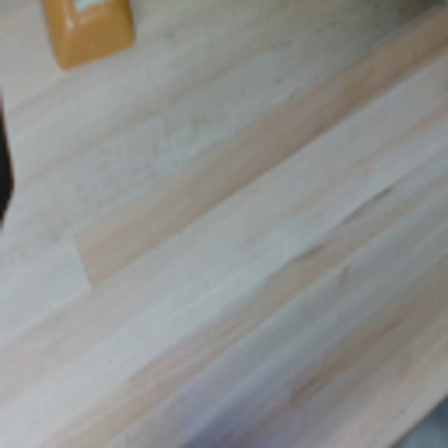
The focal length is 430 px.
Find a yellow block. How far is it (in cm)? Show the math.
Position in the image: (92, 26)
Opposite edges: (52, 35), (131, 22)
Size in the image = sqrt((131 - 52)^2 + (35 - 22)^2) = 80 px
Actual size: about 4.4 cm
Depth = focal length * actual size / size in the image = 430 * 4.4 / 80 = 23.7 cm
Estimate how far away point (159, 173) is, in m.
0.32
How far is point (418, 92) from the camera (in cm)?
40.5
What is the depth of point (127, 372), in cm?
35.2
